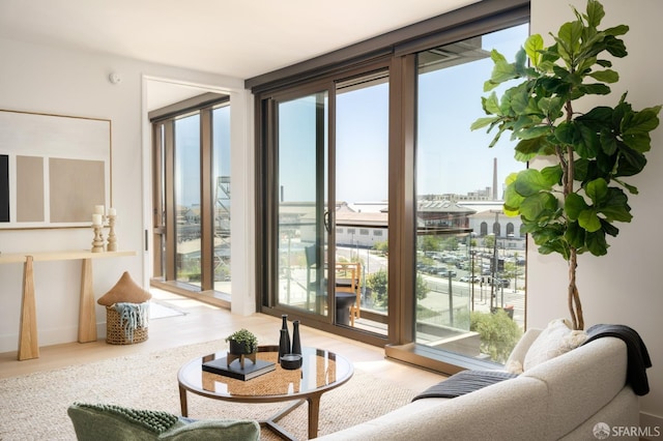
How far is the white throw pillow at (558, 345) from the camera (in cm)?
226.6
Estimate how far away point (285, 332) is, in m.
2.922
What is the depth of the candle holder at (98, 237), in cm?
459.6
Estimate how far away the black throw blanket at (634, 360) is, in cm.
201.0
